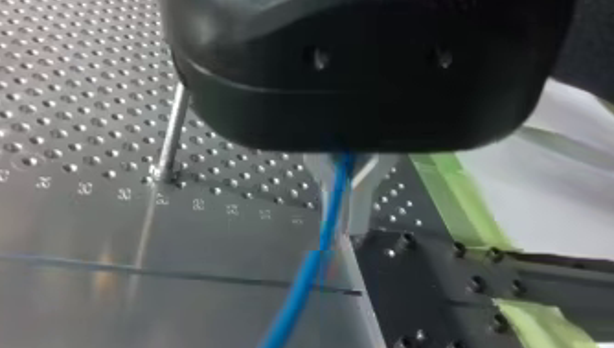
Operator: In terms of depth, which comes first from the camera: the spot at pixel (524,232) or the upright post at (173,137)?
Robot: upright post at (173,137)
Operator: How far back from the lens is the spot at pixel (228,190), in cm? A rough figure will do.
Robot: 34
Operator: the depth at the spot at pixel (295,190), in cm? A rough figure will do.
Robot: 36
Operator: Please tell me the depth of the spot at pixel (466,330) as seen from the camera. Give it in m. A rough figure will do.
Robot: 0.31
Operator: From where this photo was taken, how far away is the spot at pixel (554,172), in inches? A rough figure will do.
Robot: 21
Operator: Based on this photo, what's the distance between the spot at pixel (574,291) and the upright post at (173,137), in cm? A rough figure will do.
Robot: 29
